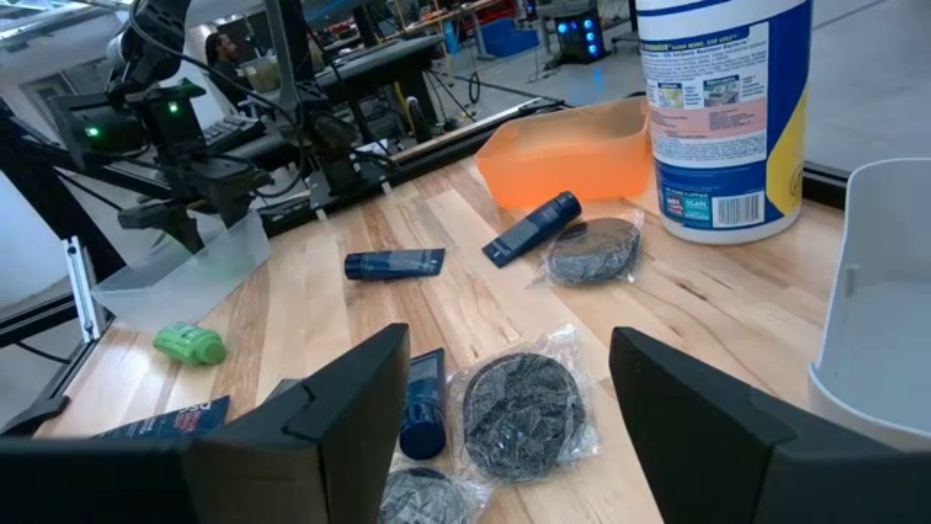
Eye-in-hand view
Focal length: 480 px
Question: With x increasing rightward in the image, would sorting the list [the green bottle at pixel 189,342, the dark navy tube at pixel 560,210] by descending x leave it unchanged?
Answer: No

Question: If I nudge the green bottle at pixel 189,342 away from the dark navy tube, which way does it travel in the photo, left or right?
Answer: Left

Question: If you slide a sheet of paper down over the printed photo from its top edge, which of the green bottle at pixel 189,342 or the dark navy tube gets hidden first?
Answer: The dark navy tube

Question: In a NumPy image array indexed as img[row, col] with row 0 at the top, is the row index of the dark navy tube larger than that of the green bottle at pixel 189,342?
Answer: No

